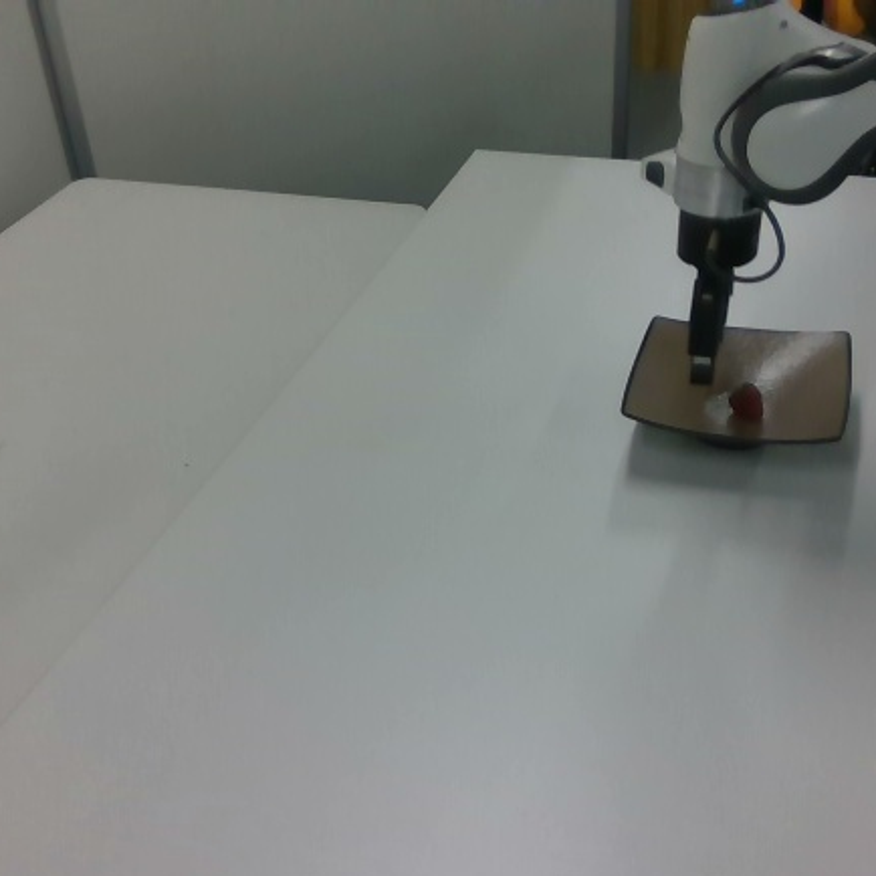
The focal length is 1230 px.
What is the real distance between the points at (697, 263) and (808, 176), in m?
0.197
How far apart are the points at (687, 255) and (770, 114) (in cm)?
21.4
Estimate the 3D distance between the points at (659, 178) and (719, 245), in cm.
9.1
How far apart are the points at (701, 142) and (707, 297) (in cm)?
14.1
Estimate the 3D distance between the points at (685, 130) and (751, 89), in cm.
7.3
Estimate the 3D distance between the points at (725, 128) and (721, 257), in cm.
12.4
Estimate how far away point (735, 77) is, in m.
1.037
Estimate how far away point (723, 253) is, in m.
1.136
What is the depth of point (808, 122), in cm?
94.1
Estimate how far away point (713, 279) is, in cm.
115.2
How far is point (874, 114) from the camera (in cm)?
92.3
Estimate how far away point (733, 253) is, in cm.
113.6
